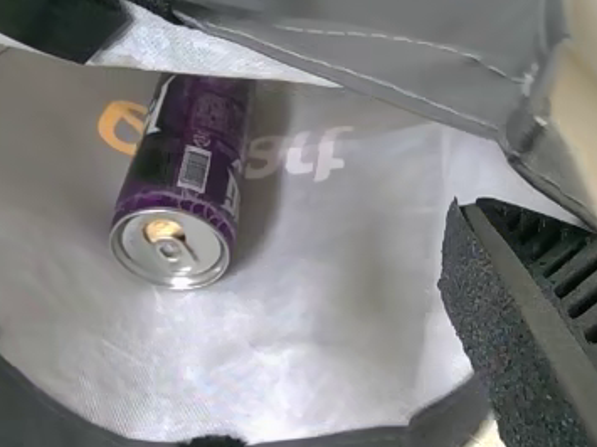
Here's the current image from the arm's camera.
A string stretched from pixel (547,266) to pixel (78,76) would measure 13 in.
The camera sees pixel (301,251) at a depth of 14 in.
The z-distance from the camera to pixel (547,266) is 4 in.
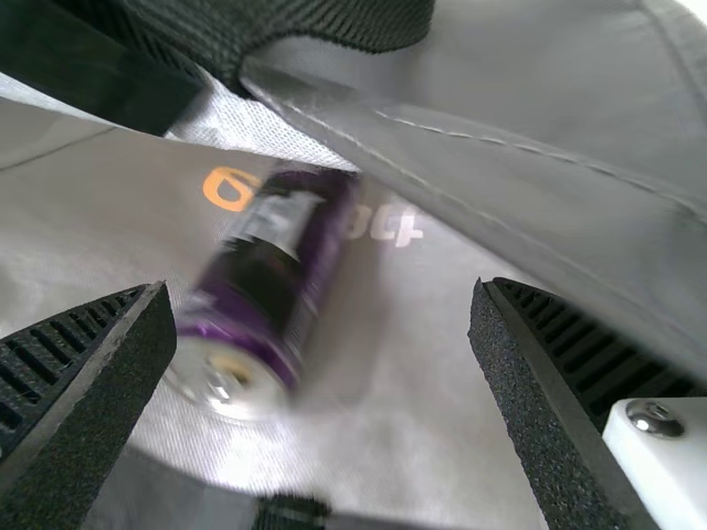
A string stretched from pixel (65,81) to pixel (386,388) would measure 8 in.
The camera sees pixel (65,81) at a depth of 4 in.
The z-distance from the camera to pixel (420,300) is 11 in.
